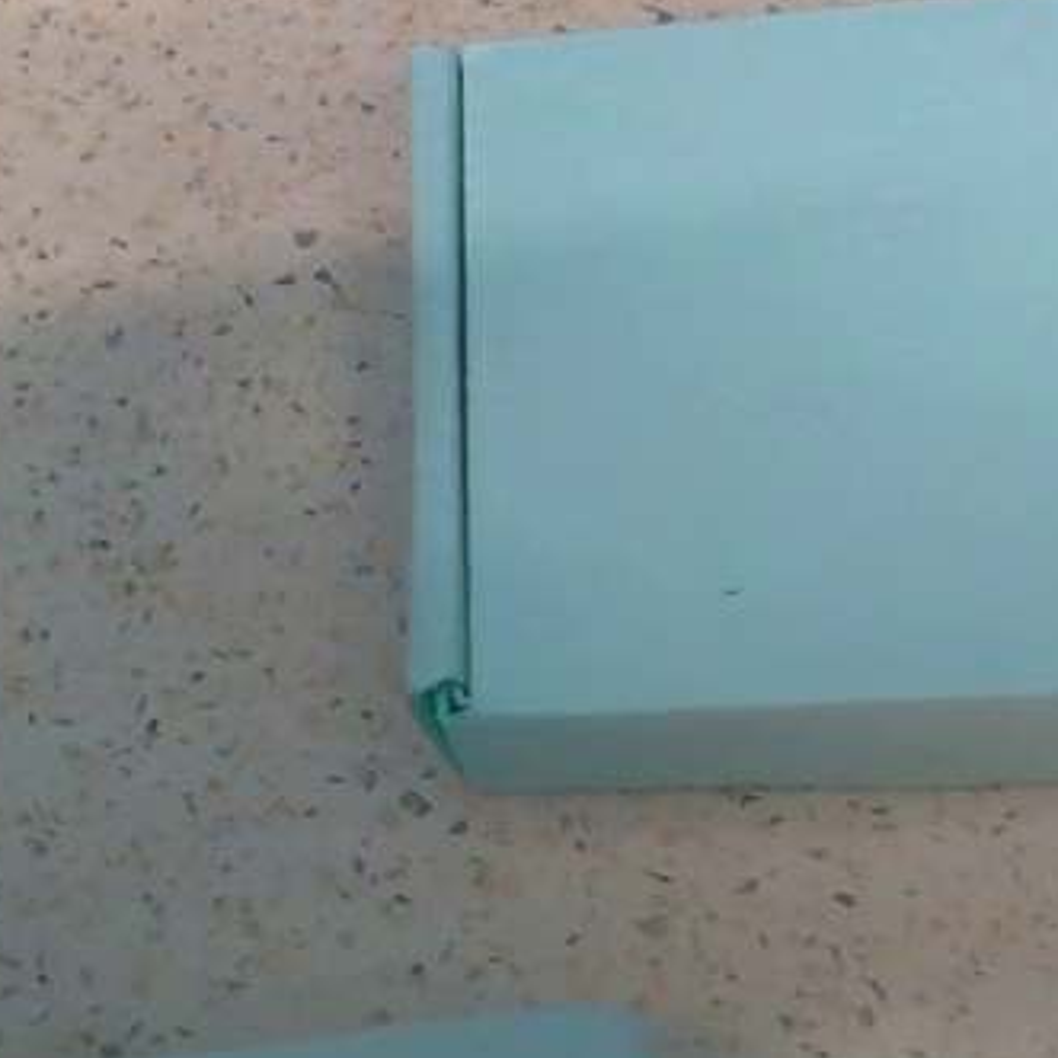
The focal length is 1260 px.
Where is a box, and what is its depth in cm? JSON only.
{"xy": [944, 391], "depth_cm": 15.7}
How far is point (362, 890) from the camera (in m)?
0.189
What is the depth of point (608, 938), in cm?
18.3
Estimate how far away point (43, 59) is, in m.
0.243
